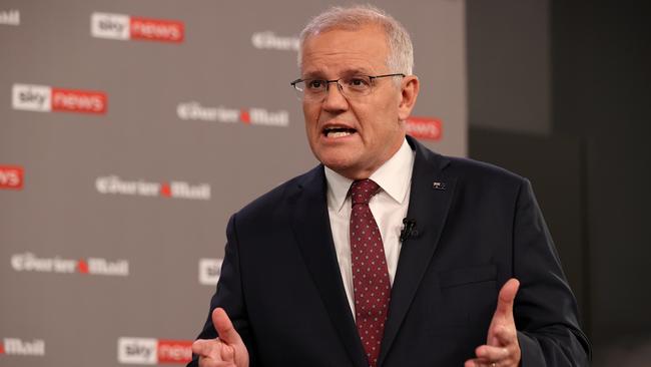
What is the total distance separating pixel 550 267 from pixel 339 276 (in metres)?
0.50

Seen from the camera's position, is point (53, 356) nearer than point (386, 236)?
No

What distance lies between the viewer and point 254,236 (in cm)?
496

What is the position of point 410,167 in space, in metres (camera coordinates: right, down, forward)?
(0.22, -0.04, 4.97)

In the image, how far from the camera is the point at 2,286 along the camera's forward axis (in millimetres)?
8672

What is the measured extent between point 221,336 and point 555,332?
2.45ft

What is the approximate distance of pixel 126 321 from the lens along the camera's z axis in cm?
884

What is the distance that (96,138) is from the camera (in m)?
9.05

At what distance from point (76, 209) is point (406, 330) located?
4755mm

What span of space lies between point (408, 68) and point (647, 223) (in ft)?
18.6

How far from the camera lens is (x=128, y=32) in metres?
9.23

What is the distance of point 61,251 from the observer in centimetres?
880

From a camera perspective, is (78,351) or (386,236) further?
(78,351)

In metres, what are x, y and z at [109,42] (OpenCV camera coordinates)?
(-1.02, -0.67, 9.19)

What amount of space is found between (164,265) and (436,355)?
15.8 ft

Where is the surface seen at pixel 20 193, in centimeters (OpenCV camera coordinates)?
(-139, 4, 882)

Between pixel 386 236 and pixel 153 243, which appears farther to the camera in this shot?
pixel 153 243

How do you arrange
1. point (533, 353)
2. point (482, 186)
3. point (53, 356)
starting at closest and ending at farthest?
1. point (533, 353)
2. point (482, 186)
3. point (53, 356)

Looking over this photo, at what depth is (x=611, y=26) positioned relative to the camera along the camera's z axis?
10.8 meters

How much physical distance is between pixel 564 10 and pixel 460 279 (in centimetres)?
646

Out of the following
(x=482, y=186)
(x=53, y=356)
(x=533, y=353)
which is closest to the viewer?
(x=533, y=353)

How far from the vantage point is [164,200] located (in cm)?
909

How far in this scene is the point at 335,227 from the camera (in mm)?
4867
